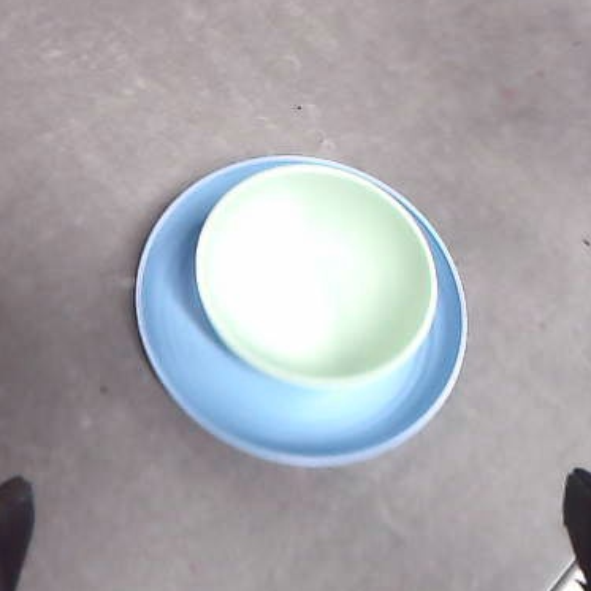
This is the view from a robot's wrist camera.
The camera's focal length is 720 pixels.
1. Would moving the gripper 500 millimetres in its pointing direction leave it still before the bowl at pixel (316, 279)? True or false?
false
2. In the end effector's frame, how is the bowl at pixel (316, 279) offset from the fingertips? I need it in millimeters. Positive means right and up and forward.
[+8, -65, +335]
